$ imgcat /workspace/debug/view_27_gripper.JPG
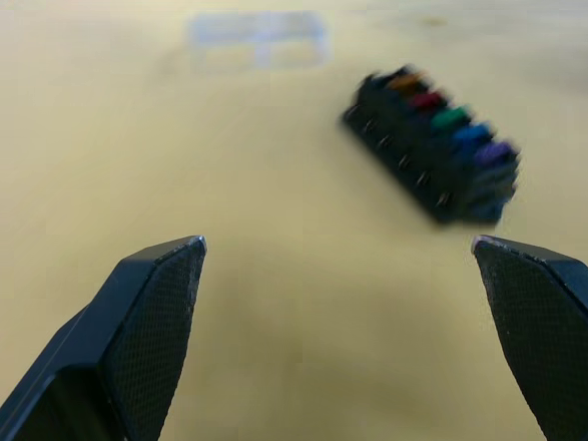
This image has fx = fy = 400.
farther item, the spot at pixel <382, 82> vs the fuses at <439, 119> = the spot at pixel <382, 82>
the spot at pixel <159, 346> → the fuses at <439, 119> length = 16.5 cm
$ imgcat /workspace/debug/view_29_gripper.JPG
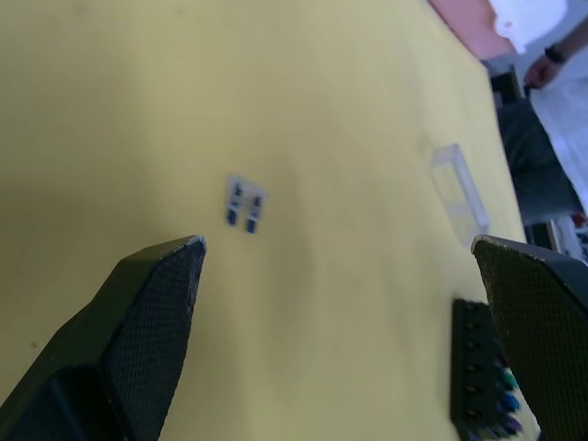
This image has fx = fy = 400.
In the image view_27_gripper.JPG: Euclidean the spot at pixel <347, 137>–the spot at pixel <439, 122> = 6.4 cm
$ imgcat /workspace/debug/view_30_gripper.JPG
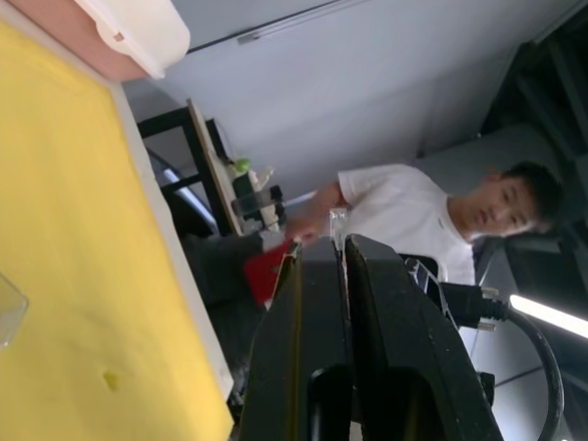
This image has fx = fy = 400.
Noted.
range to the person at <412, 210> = 101.2 cm
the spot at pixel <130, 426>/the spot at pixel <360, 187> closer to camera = the spot at pixel <130, 426>
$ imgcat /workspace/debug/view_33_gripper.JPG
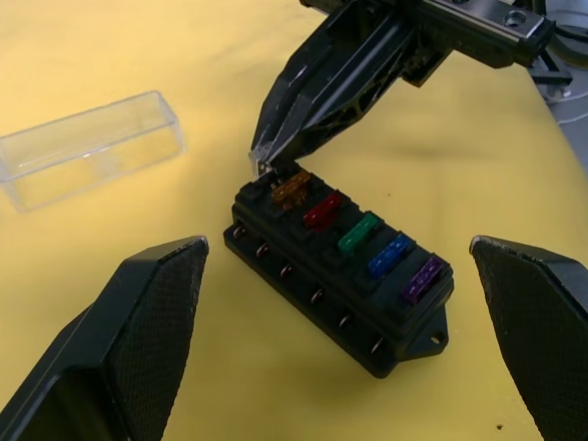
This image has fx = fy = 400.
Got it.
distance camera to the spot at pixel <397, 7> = 14.4 cm
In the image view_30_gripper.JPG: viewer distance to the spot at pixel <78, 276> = 33.5 cm
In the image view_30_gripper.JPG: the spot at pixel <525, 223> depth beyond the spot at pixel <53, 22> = 50.7 cm
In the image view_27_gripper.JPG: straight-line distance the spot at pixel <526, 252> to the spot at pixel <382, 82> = 15.7 cm
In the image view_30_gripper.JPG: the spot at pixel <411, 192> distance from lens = 104.0 cm
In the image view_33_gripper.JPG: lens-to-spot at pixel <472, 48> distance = 13.8 cm
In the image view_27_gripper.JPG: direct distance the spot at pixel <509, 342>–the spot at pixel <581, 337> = 2.3 cm
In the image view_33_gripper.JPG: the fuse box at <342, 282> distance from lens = 15.1 cm
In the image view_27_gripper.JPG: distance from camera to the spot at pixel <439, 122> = 18.6 cm
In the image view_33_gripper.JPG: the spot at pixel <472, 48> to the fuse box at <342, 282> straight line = 9.7 cm
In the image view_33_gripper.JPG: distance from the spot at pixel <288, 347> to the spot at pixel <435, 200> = 11.0 cm
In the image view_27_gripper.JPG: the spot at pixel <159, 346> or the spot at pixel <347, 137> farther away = the spot at pixel <347, 137>
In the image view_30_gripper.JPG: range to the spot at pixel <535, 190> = 93.3 cm
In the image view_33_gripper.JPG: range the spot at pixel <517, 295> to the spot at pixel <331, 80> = 9.6 cm
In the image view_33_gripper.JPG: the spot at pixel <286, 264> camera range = 17.4 cm
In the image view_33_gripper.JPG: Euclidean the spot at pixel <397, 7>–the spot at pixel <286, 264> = 11.0 cm
